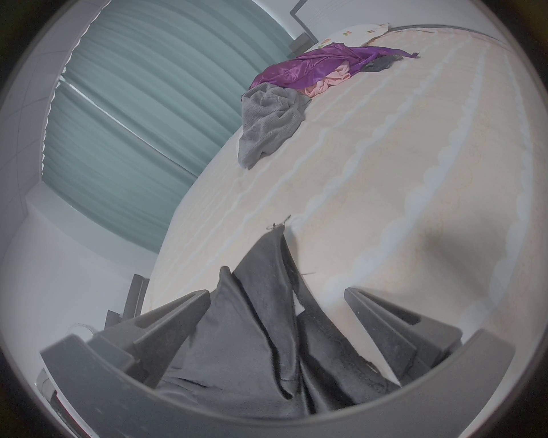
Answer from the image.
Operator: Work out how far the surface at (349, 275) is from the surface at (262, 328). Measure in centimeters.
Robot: About 8.3 cm.
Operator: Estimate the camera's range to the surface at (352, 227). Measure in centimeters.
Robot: About 10.9 cm.
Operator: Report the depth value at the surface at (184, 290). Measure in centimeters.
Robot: About 27.2 cm.
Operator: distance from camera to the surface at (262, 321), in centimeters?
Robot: About 11.1 cm.
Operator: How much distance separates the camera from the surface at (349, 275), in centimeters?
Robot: About 9.4 cm.
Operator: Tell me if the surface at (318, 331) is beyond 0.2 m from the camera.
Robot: No.
